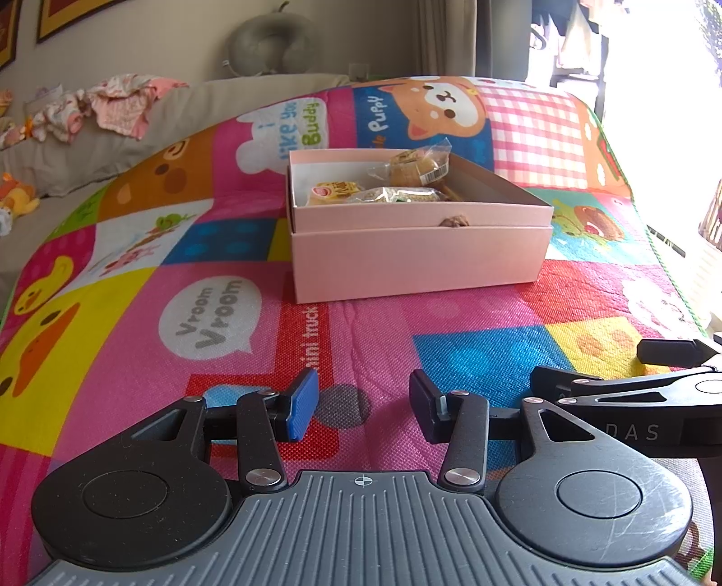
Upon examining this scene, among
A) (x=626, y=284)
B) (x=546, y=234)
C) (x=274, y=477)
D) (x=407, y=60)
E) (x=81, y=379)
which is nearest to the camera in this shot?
(x=274, y=477)

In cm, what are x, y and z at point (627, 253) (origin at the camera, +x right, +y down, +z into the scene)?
(34.5, -6.1, 34.3)

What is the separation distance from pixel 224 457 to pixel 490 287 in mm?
220

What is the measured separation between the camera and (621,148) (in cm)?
179.8

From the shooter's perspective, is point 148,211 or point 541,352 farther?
point 148,211

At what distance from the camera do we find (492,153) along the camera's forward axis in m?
0.436

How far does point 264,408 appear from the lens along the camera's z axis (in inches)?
3.48

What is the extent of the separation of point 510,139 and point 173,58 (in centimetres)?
123.1

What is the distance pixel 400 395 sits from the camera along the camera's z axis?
0.546ft

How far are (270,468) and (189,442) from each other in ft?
0.073

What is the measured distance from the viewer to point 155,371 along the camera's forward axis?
16.1 cm

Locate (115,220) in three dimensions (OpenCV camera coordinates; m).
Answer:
(-0.361, -0.115, 0.383)

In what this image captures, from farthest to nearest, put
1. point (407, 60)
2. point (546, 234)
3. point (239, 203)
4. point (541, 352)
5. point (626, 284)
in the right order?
point (407, 60) > point (239, 203) > point (626, 284) > point (546, 234) > point (541, 352)

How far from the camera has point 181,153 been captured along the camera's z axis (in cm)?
39.9

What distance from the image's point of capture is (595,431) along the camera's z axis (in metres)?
0.068

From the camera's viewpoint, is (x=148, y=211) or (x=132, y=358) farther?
(x=148, y=211)

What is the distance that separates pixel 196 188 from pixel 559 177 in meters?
0.549

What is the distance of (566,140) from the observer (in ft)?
1.472

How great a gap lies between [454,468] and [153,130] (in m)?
1.220

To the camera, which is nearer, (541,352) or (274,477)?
(274,477)

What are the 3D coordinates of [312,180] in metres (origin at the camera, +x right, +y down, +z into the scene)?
(-0.053, -0.122, 0.328)

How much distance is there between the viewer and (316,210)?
19.0 cm

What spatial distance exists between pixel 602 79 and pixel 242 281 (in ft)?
9.166
